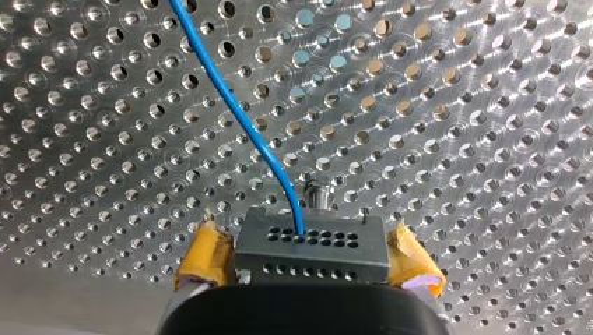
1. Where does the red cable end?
The cable is blue, not red, and its lower end meets the dark block with holes.
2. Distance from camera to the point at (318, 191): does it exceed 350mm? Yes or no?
no
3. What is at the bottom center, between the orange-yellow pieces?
It is a dark grey block with rows of round holes.
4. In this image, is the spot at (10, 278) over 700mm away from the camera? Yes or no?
no
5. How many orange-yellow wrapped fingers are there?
Two
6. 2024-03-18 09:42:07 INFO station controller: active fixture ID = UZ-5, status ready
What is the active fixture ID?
The active fixture ID is UZ-5.
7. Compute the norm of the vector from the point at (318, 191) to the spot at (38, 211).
193mm
